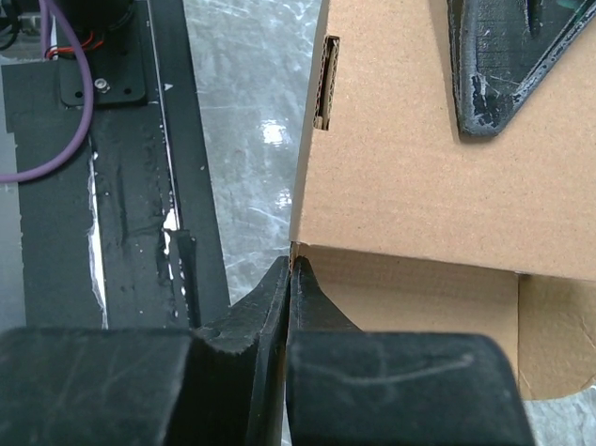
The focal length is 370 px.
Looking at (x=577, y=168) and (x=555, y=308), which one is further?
(x=555, y=308)

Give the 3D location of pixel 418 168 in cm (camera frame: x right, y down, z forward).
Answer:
(3.7, -1.7, 11.3)

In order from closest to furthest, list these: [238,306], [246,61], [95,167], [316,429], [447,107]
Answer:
[316,429] → [238,306] → [447,107] → [95,167] → [246,61]

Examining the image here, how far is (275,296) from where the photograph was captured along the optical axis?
0.101 metres

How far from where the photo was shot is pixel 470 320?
179 mm

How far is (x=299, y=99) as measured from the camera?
371 mm

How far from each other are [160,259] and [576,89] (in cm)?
29.2

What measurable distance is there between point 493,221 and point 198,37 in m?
0.355

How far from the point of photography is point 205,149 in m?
0.342

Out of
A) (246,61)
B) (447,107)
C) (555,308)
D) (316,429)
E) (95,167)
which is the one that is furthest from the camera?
(246,61)

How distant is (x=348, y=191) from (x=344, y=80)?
3.4 centimetres

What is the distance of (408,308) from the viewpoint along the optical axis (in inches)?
7.08

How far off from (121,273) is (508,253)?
282mm

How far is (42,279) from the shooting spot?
28.9 centimetres

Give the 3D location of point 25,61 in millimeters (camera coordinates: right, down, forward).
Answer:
(-240, -143, 327)

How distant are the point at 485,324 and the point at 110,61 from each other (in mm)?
366

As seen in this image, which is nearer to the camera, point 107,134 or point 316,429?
point 316,429

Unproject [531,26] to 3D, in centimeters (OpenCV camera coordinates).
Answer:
(7.2, -6.1, 11.1)

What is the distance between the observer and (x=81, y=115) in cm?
32.3

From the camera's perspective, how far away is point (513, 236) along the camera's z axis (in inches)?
4.49

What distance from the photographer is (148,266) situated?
307 millimetres

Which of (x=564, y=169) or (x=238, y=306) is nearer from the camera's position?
(x=238, y=306)

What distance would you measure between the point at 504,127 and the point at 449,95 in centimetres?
1.9
